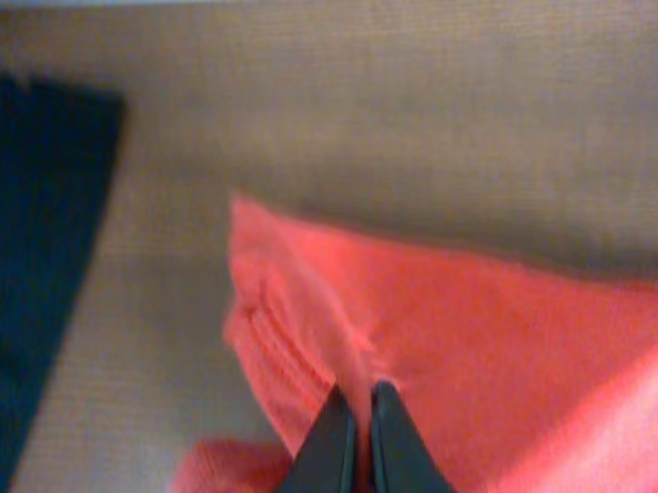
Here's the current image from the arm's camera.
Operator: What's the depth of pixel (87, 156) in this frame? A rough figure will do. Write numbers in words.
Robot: Two hundred forty-eight millimetres.
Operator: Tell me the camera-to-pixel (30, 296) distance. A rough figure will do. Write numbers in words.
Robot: Two hundred forty millimetres.
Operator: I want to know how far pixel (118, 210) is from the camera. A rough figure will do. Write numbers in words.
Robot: Two hundred forty-three millimetres.
